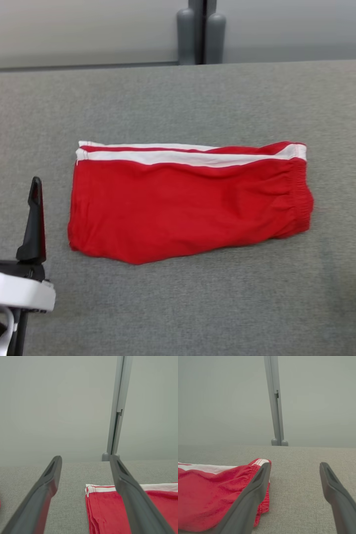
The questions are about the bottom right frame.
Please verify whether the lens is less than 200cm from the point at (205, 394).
Yes
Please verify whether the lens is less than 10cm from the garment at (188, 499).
No
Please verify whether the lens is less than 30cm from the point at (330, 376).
No
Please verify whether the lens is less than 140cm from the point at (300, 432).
Yes
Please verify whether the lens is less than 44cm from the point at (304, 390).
No
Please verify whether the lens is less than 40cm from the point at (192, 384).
No
